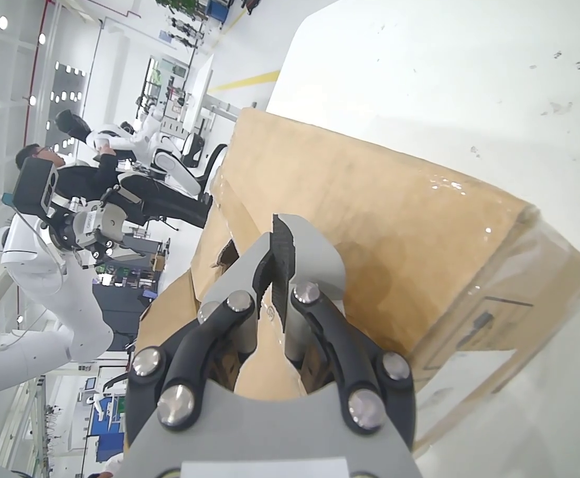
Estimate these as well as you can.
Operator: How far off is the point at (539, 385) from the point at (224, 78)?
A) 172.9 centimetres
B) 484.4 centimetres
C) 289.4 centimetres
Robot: B
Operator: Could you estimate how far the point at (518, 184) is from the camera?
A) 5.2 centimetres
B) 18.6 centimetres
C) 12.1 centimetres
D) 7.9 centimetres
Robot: B
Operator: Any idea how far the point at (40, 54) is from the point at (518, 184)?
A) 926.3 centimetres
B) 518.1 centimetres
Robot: A
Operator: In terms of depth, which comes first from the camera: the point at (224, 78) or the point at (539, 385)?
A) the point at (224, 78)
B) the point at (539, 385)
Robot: B
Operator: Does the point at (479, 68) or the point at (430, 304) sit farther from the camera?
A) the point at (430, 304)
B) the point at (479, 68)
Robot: B
